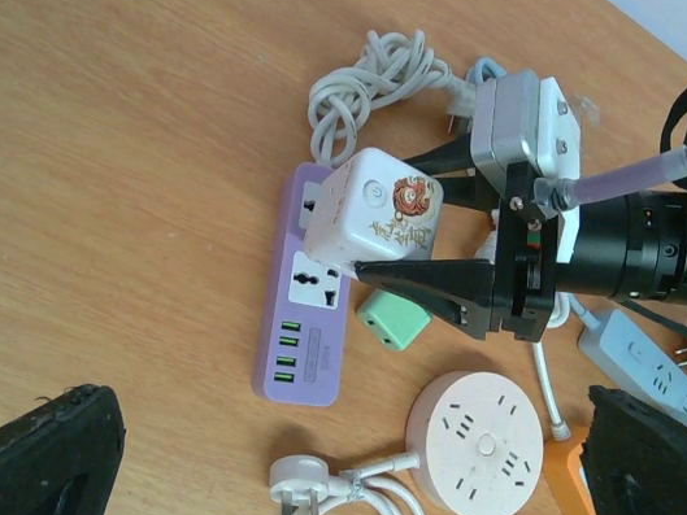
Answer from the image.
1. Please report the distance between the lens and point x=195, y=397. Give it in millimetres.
320 millimetres
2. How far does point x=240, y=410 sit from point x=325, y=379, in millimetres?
59 millimetres
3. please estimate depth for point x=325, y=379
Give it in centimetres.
32.2 centimetres
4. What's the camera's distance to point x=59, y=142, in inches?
12.5 inches
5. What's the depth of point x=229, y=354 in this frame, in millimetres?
333 millimetres
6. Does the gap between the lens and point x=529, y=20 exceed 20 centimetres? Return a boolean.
true
